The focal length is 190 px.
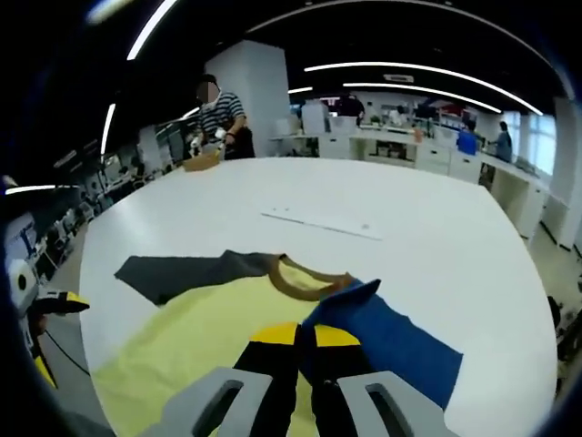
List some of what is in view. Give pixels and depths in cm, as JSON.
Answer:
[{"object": "blue sleeve", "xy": [391, 340], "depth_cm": 18.0}, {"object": "thin grey strip", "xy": [344, 231], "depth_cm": 38.9}]

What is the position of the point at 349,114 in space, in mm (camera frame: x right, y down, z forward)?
(1106, -2723, 3667)

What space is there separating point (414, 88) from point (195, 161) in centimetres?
614.1

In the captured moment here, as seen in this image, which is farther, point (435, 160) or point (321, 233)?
point (435, 160)

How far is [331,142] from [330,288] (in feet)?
7.136

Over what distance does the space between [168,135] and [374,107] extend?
6.020m

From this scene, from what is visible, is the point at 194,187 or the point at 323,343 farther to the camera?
the point at 194,187

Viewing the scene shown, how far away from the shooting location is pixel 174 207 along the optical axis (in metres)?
0.637

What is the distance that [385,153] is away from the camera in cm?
407.8

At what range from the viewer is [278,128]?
2345 millimetres

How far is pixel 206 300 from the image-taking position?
0.853 feet

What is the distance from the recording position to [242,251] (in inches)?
14.39

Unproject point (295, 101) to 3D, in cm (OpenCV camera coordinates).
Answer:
(-16.5, -387.3, 466.2)

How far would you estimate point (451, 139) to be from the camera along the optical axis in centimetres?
144.4

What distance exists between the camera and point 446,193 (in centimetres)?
51.5

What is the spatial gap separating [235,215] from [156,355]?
0.398 metres

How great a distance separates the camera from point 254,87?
211.3 cm

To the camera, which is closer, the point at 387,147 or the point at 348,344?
the point at 348,344
